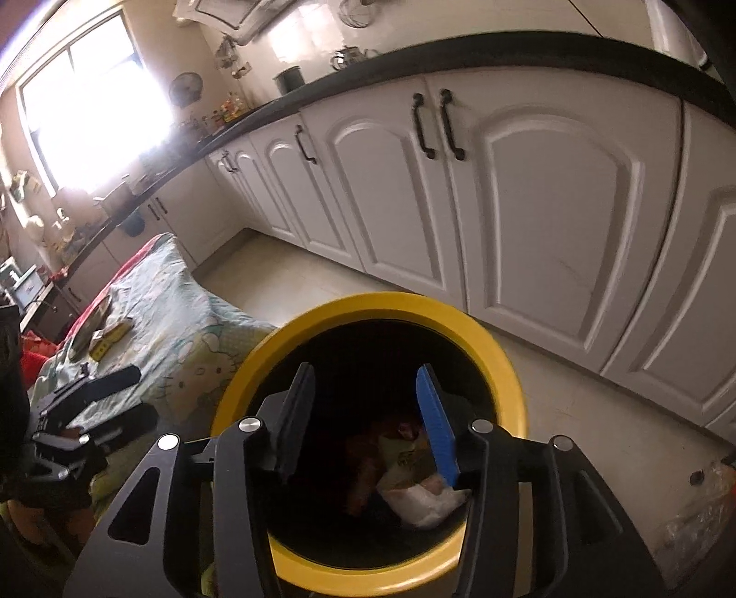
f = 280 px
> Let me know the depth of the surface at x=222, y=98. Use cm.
160.9 cm
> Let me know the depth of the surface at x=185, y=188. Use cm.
138.3 cm
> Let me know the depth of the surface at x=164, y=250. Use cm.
54.4 cm
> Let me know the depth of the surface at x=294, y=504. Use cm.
23.7 cm
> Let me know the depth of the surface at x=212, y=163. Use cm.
136.6 cm
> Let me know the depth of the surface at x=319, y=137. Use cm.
62.8 cm
